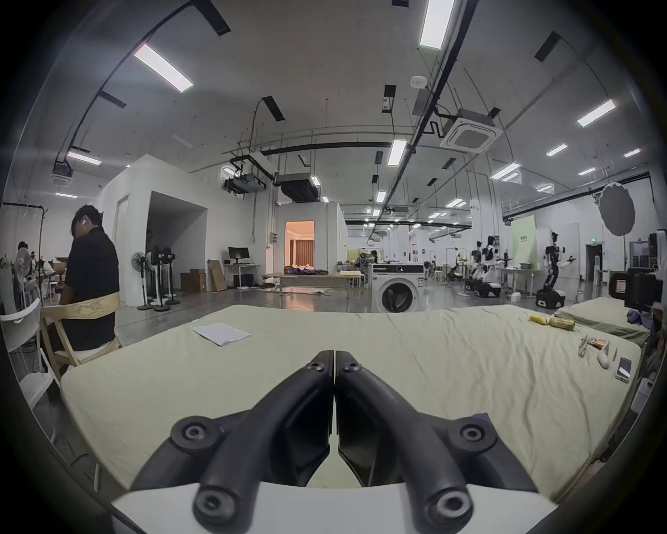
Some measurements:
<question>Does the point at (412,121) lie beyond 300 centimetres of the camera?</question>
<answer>Yes.</answer>
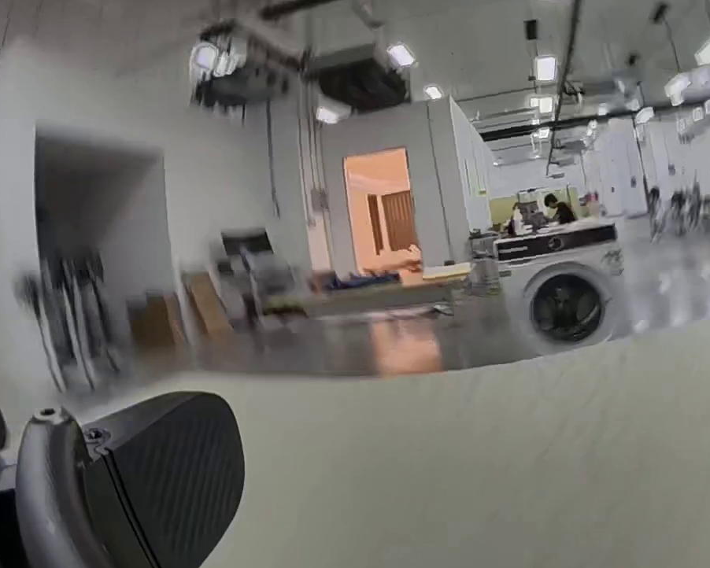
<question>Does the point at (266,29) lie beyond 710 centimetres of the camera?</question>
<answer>No.</answer>
